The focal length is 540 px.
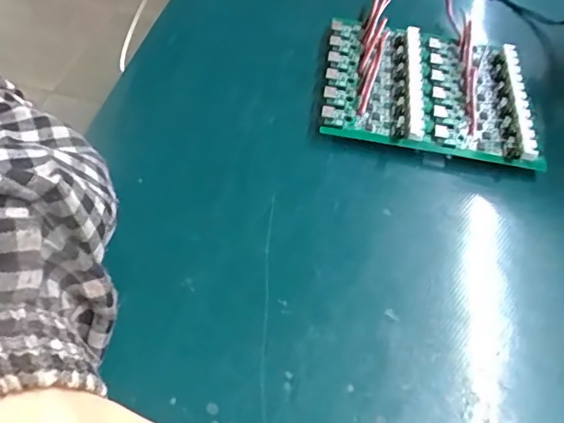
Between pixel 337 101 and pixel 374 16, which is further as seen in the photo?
pixel 374 16

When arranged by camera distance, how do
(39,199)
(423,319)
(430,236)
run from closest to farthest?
(39,199) → (423,319) → (430,236)

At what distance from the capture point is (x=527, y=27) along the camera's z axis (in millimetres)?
373

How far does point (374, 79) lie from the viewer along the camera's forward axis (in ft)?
1.015

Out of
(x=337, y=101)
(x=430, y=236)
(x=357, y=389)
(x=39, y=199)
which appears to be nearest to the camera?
(x=39, y=199)

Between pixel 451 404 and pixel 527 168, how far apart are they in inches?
5.45

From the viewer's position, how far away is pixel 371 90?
12.07 inches

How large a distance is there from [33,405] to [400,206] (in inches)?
7.73

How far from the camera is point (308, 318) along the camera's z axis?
0.765ft

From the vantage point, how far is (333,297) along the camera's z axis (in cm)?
24.1

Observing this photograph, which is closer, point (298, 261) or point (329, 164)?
point (298, 261)

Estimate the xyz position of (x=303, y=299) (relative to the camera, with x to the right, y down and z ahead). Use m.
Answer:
(0.009, 0.039, 0.238)

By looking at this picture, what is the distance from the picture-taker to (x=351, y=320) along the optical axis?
23.6 centimetres

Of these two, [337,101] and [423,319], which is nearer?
[423,319]

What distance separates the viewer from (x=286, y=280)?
0.242 metres

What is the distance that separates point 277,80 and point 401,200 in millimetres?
108

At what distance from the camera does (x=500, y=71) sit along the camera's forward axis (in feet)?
1.062

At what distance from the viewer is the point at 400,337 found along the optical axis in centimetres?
23.5

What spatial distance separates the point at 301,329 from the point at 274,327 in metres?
0.012

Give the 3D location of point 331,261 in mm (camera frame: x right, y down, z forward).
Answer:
(23, 23, 251)

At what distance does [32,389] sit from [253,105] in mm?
213

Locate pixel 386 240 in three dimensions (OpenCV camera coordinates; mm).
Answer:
(51, 14, 263)

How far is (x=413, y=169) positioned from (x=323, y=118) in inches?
2.24
